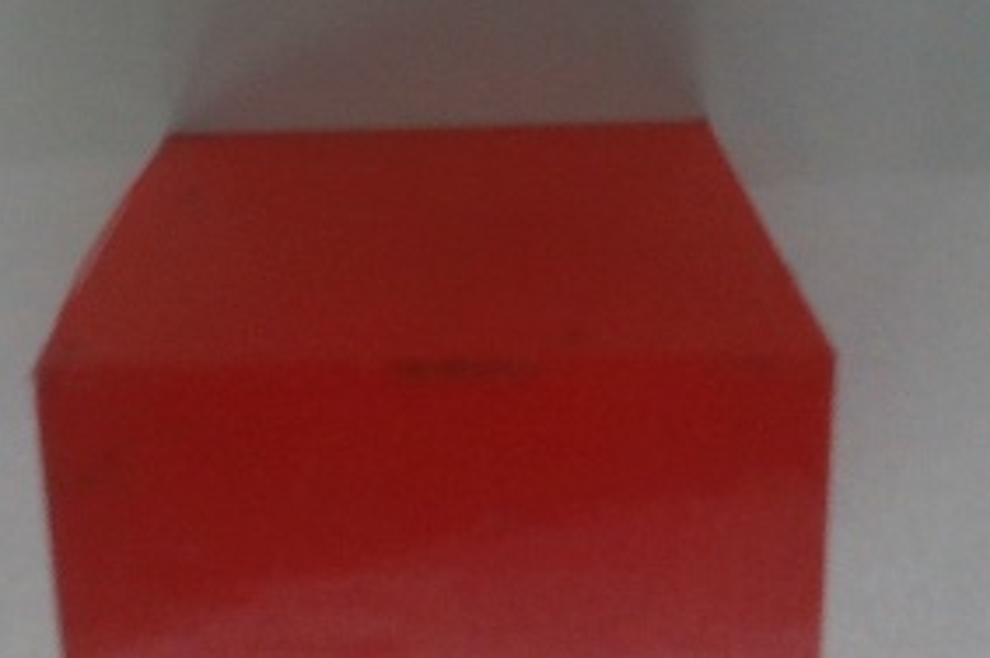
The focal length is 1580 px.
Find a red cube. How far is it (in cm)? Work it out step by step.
Position in the image: (432, 425)
Edge pixels: (40, 434), (827, 434)
Apparent size = 827 - 40 = 787 px
Real size ≈ 5.2 cm
Distance from the camera = focal length × real size / apparent size = 1580 × 5.2 / 787 = 10.4 cm
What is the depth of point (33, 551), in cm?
16.3
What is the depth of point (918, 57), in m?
0.14
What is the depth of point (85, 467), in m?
0.11
